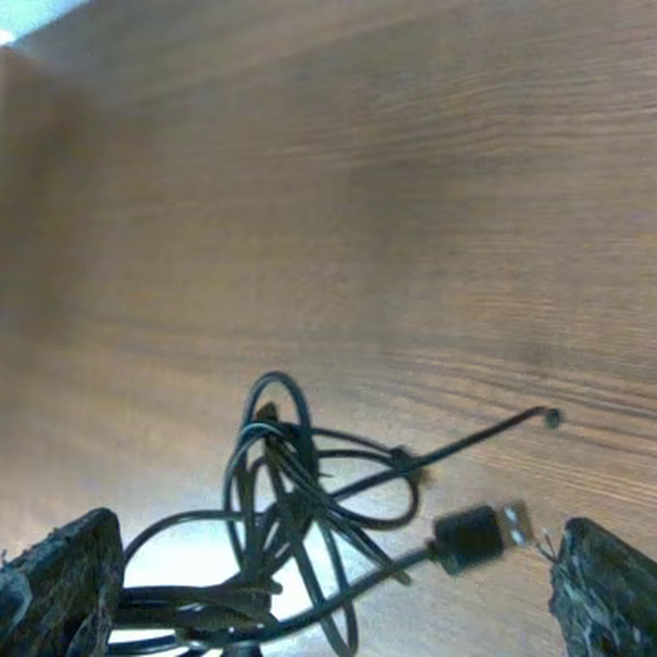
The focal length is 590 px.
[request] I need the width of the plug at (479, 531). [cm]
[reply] About 3.0 centimeters.
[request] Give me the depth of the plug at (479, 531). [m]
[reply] About 0.351 meters.
